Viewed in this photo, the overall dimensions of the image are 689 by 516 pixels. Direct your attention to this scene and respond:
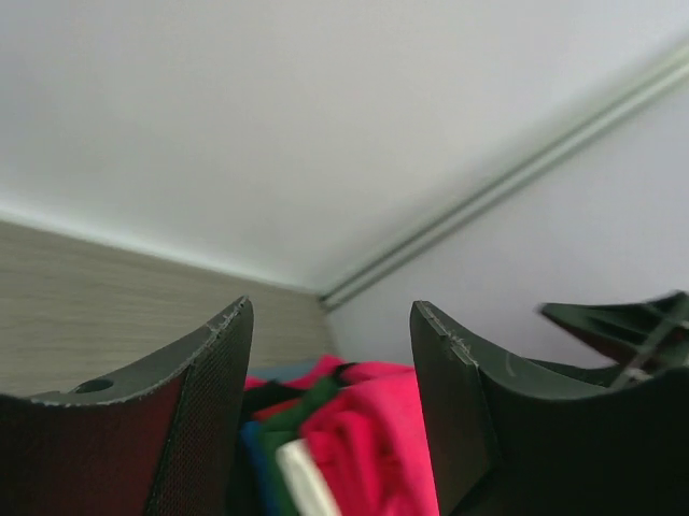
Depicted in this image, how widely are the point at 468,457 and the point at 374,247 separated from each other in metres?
0.49

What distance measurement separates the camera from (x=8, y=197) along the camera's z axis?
0.974ft

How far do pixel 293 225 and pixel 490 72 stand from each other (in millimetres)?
246

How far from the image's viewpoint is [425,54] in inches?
13.49

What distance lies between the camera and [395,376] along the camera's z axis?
0.32 metres

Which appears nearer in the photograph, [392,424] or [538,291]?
[392,424]

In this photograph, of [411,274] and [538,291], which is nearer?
[538,291]

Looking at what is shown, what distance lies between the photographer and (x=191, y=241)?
1.363 feet

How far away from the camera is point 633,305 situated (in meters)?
0.34

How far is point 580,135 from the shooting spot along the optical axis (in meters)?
0.49

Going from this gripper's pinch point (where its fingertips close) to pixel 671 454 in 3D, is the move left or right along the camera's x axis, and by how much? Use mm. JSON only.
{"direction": "right", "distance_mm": 35}

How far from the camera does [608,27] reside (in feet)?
1.31

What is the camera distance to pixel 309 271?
561 millimetres

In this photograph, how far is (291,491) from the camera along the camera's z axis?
0.821 feet

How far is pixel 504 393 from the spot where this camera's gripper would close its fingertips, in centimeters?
8.4

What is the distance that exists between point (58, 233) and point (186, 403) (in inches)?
12.11

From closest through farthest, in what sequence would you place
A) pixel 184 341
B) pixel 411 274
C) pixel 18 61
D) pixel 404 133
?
pixel 184 341
pixel 18 61
pixel 404 133
pixel 411 274

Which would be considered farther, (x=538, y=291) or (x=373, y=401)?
(x=538, y=291)

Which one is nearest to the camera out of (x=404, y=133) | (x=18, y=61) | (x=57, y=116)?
(x=18, y=61)

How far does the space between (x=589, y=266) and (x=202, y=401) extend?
1.603ft

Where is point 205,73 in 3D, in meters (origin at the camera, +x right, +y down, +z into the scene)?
(-0.095, -0.126, 0.283)

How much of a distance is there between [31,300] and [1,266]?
29 mm

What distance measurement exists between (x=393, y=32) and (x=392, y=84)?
47 millimetres

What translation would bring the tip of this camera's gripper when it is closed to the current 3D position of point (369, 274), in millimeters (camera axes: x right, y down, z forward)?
(38, 2, 452)

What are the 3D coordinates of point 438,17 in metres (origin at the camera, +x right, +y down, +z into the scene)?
(0.071, -0.185, 0.319)

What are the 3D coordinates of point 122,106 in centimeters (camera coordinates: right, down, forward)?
(-14.9, -10.2, 27.9)

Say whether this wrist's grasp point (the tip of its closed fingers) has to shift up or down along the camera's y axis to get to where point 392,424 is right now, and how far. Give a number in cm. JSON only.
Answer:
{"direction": "down", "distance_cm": 8.7}
